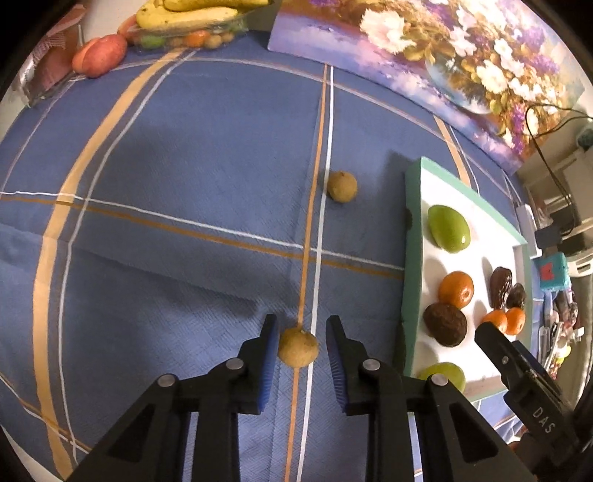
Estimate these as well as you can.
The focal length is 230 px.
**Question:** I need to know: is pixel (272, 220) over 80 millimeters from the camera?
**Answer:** Yep

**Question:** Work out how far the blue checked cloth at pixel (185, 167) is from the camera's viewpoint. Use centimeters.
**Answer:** 15.0 centimeters

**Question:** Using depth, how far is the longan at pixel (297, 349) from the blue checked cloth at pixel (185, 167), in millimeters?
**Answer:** 153 millimeters

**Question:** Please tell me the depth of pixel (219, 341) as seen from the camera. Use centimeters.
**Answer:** 13.1 centimeters

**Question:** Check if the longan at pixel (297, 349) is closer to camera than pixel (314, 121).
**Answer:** Yep

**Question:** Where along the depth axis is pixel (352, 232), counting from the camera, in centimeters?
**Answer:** 17.5 centimeters

